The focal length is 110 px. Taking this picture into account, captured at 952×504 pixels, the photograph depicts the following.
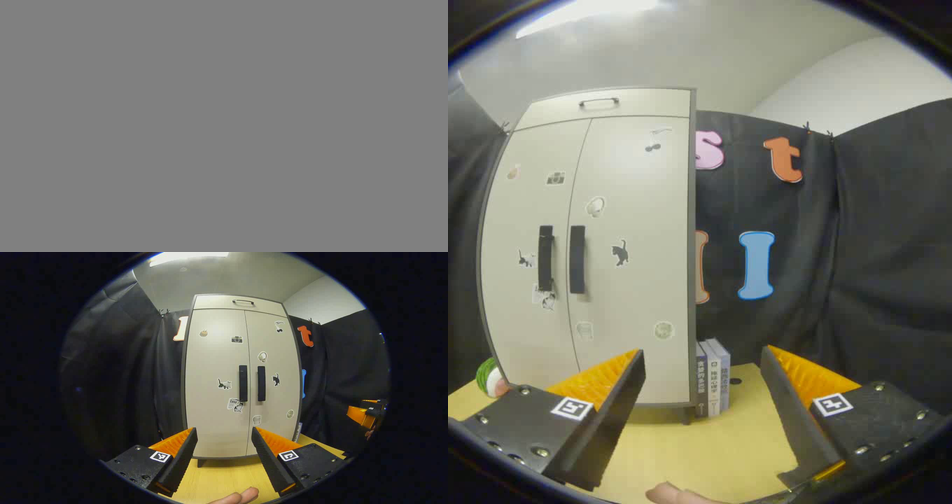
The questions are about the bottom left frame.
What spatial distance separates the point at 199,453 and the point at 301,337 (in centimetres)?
127.5

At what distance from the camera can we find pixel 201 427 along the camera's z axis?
408mm

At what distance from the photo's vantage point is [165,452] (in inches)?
2.88

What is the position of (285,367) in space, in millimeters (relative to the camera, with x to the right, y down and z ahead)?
(270, -57, 434)

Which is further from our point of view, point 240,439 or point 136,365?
point 136,365

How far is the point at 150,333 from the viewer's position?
0.68 metres

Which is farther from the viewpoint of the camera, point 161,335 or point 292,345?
point 161,335

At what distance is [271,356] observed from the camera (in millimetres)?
432

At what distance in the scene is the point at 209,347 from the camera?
0.42 meters

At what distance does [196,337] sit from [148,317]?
2.033 ft

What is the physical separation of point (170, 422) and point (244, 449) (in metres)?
0.66

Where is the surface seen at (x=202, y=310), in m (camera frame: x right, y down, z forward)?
(-0.100, -0.370, 0.430)

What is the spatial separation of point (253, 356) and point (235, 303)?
0.34 m

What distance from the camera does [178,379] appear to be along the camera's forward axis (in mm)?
811

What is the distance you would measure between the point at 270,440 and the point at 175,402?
830mm

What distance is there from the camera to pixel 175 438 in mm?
105

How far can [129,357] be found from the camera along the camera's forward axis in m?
0.49

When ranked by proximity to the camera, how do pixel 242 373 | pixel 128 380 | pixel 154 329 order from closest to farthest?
pixel 242 373, pixel 128 380, pixel 154 329

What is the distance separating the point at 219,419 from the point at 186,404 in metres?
0.15

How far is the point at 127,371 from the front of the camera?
1.596 ft

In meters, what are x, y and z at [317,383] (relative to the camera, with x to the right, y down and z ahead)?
(0.865, 0.041, 0.767)

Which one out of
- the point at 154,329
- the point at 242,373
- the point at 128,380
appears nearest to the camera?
the point at 242,373

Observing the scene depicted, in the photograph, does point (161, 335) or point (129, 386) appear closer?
point (129, 386)
